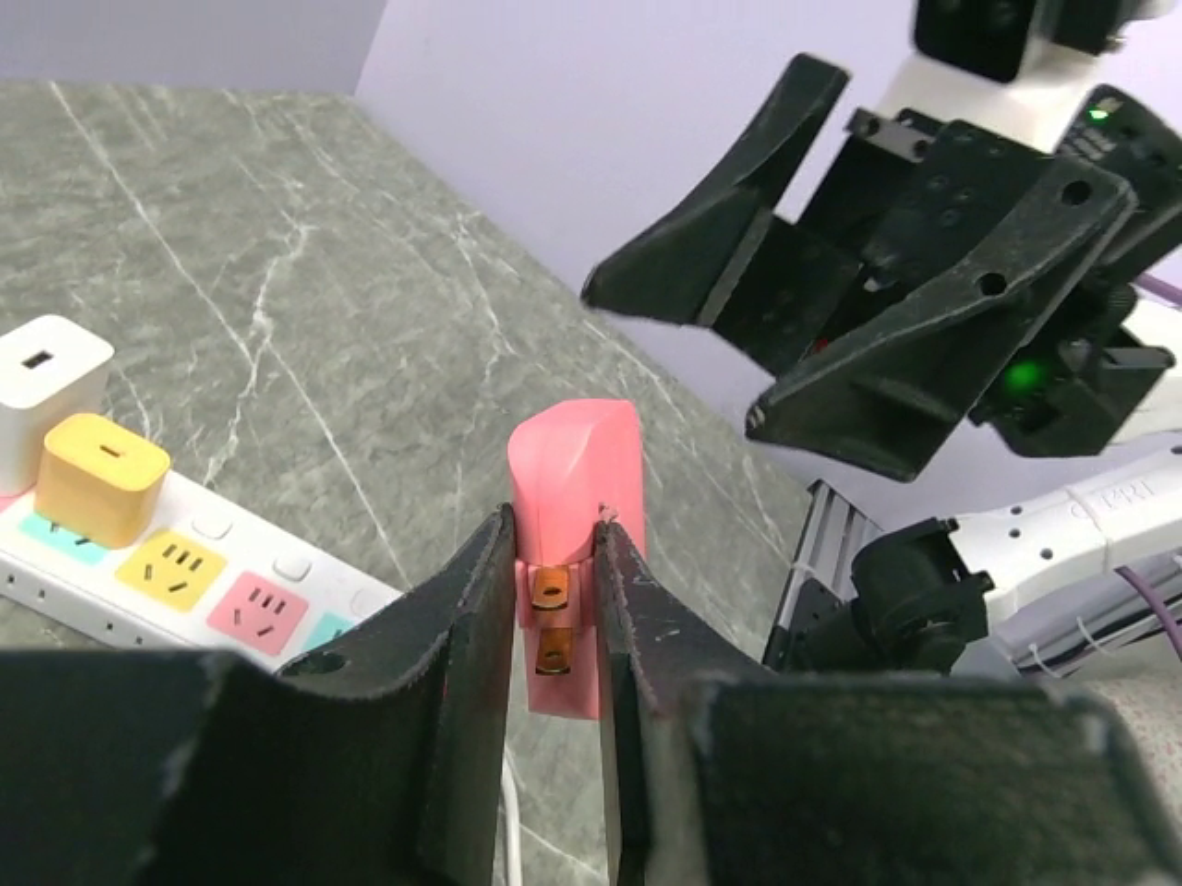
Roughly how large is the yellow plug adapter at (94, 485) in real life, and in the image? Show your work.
Real size ≈ 4.8 cm
Opposite edges: (73, 530), (122, 427)
Size in the image = sqrt((122 - 73)^2 + (530 - 427)^2) = 114 px
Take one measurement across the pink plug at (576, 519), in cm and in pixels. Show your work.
Real size ≈ 6.6 cm
Opposite edges: (573, 401), (583, 717)
Size in the image = sqrt((583 - 573)^2 + (717 - 401)^2) = 316 px
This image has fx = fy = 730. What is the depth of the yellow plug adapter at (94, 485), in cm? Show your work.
Depth = focal length * real size / size in the image = 730 * 4.8 / 114 = 30.7 cm
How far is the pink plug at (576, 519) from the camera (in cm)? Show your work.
Depth = focal length * real size / size in the image = 730 * 6.6 / 316 = 15.2 cm
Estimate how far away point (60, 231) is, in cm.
45.5
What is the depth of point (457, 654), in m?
0.086
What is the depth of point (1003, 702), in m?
0.033
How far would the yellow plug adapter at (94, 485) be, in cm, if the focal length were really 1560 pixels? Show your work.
Depth = focal length * real size / size in the image = 1560 * 4.8 / 114 = 65.7 cm
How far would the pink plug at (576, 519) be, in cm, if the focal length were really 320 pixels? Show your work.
Depth = focal length * real size / size in the image = 320 * 6.6 / 316 = 6.7 cm
